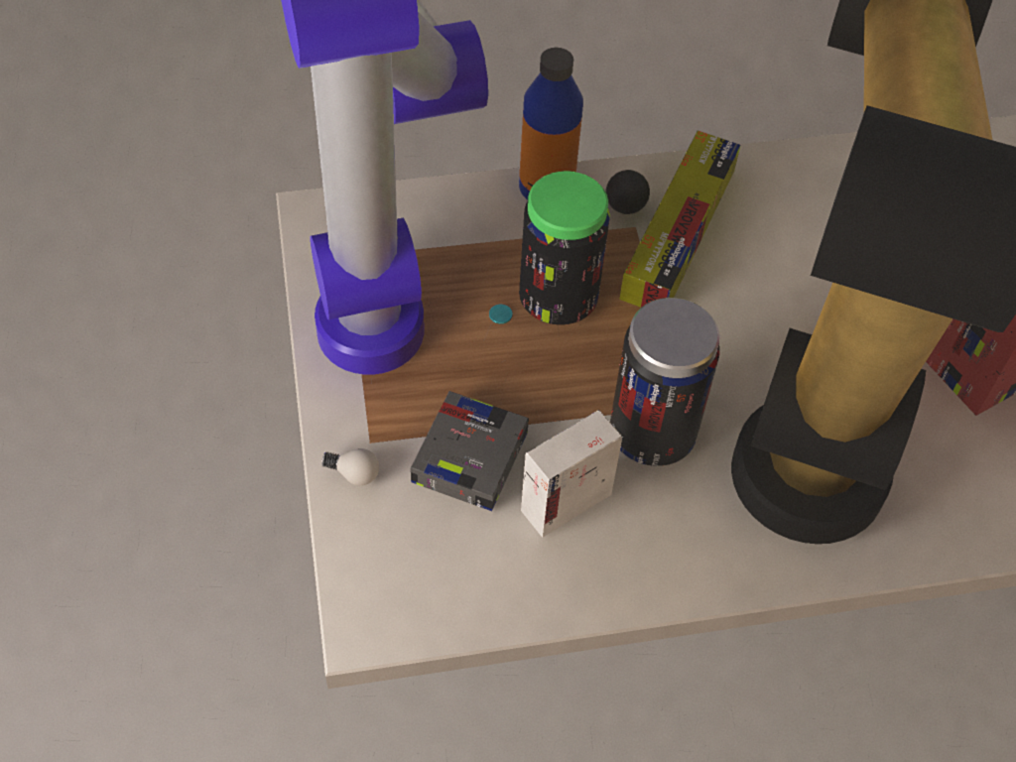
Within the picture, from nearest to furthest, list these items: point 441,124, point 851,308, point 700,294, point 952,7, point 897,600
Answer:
point 851,308
point 952,7
point 897,600
point 700,294
point 441,124

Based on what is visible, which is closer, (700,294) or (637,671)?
(700,294)

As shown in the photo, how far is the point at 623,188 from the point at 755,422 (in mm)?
279

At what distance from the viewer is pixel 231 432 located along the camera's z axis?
77.17 inches

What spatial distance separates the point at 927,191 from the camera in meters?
0.725

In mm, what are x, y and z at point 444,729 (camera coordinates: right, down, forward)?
(-79, 438, 1723)

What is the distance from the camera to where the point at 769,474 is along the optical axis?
44.76 inches

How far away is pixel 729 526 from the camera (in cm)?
114.8

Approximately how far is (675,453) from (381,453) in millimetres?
251

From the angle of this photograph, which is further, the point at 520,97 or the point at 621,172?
the point at 520,97

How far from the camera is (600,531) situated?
114.1 centimetres

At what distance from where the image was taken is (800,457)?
1075 millimetres

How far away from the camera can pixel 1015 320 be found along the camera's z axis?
1.118 m

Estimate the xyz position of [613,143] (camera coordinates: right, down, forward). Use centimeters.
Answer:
(17.8, -40.0, 230.6)

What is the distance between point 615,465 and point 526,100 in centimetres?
36.1

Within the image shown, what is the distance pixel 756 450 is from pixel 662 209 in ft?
0.885

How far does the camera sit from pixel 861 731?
1739 mm
